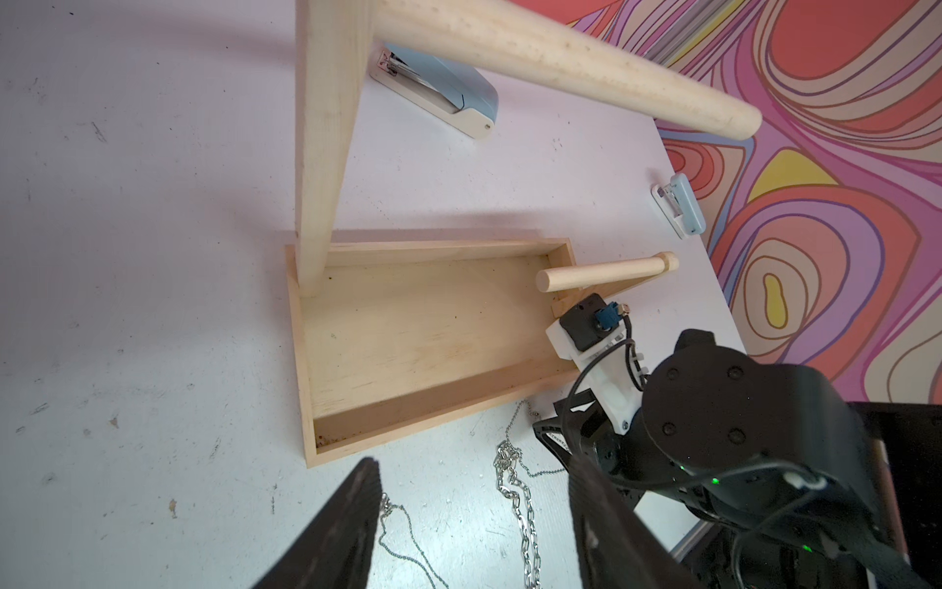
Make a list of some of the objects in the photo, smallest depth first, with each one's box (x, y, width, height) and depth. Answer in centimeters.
1. wooden box with pegs: [287, 0, 474, 467], 30.2 cm
2. silver metal chain: [494, 400, 71, 189], 32.7 cm
3. blue stapler: [369, 45, 129, 94], 37.5 cm
4. blue stapler: [651, 173, 55, 66], 57.2 cm

